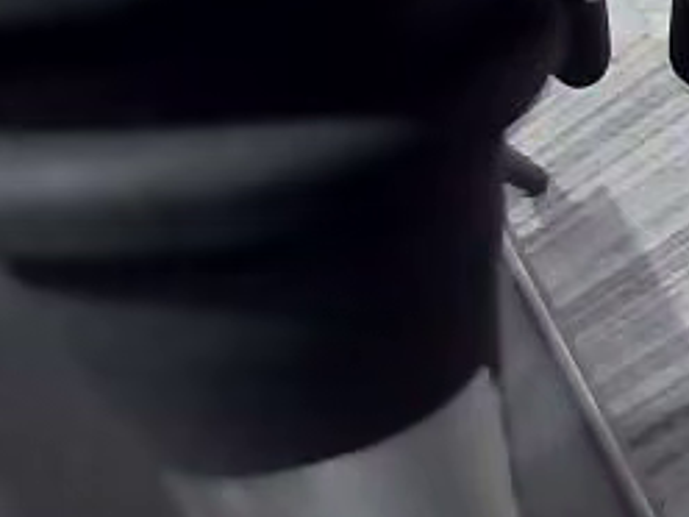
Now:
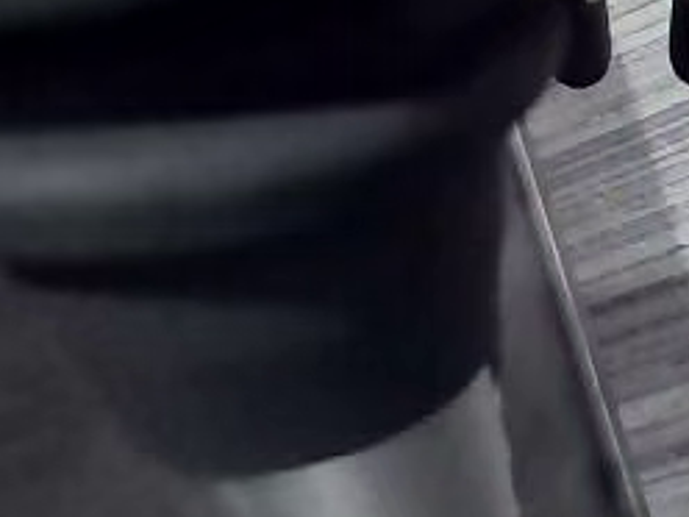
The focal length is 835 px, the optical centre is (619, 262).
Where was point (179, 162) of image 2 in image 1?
on the gripper
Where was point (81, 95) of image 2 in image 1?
on the gripper
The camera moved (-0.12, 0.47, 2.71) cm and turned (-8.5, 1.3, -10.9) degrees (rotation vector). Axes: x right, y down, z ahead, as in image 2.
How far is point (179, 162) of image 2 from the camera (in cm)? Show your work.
Match in image 1: it moves with the camera, so can't triangulate
Estimated depth: about 4.8 cm
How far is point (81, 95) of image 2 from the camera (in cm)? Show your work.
Match in image 1: it moves with the camera, so can't triangulate
Estimated depth: about 4.5 cm
